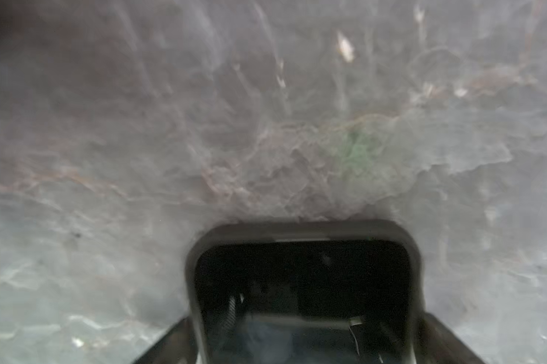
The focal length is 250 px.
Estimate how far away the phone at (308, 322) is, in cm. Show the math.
True span ~ 7.9 cm
Edge pixels: (194, 326), (414, 320)
Span in pixels = sqrt((414 - 194)**2 + (326 - 320)**2) = 220 px
Depth = focal length * true span / span in pixels = 250 * 7.9 / 220 = 9.0 cm
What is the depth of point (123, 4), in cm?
6.4
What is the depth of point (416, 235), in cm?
8.4
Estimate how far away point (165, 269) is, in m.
0.087
